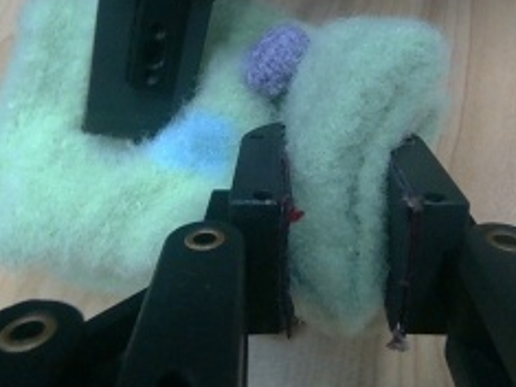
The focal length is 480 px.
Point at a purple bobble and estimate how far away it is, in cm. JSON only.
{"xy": [277, 60], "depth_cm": 9.8}
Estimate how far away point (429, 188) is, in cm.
7.6
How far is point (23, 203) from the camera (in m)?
0.111
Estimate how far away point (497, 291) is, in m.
0.061
